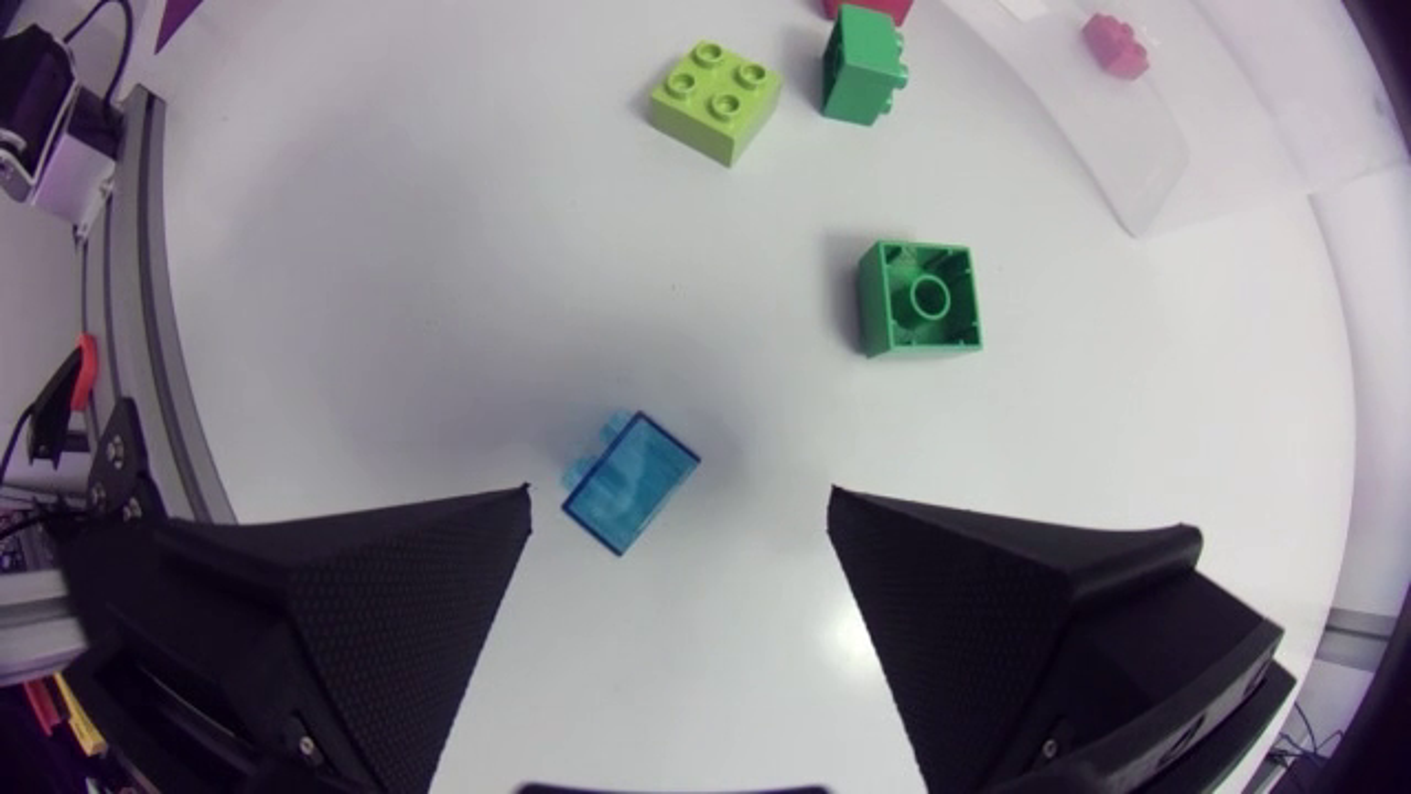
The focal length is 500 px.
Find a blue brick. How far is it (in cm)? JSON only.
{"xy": [633, 479], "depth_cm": 11.7}
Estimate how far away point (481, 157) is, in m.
0.158
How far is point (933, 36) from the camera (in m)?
0.165
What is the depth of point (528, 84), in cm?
16.1
